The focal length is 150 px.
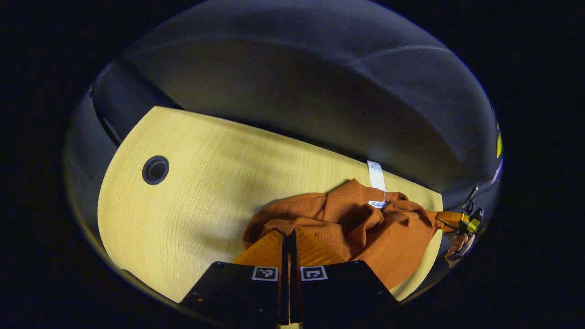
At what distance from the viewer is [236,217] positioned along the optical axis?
0.206 metres

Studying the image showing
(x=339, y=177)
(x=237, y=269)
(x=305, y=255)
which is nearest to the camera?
(x=237, y=269)

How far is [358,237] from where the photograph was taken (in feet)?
0.546

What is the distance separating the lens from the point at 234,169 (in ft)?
0.755

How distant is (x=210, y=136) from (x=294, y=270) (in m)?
0.263

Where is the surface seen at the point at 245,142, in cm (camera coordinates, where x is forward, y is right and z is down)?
(24.5, -8.1, -5.1)

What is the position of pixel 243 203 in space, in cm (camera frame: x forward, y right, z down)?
(21.6, -7.5, 6.3)

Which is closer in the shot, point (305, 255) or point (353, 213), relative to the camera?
point (305, 255)

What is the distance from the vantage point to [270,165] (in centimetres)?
24.5

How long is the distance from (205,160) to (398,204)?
0.388 metres

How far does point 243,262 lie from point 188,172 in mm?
212

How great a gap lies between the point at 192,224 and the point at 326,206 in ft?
0.720

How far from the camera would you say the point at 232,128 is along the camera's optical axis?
24.7cm

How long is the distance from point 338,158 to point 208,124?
26.6 cm

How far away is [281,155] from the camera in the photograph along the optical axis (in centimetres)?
25.3

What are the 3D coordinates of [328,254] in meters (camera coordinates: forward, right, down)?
(0.082, 0.026, 0.068)

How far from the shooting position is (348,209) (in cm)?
21.1

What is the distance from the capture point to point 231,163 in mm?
232

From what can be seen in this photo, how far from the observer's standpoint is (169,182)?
0.641 ft

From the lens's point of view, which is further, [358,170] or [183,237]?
[358,170]

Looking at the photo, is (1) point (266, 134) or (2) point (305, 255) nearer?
(2) point (305, 255)

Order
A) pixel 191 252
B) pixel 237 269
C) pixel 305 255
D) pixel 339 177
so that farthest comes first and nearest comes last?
pixel 339 177
pixel 191 252
pixel 305 255
pixel 237 269

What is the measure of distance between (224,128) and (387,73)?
0.862 feet
